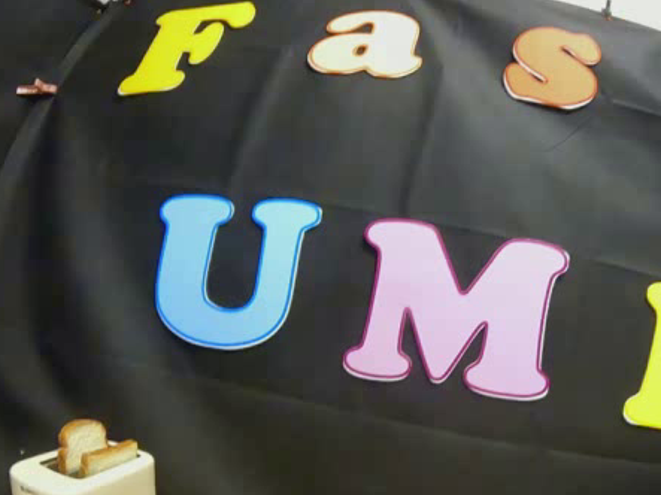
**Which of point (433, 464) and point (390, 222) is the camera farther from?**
Point (390, 222).

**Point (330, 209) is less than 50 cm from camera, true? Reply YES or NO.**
NO.

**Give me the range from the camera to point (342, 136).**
90.7 cm.

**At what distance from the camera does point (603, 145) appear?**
79.6 cm.

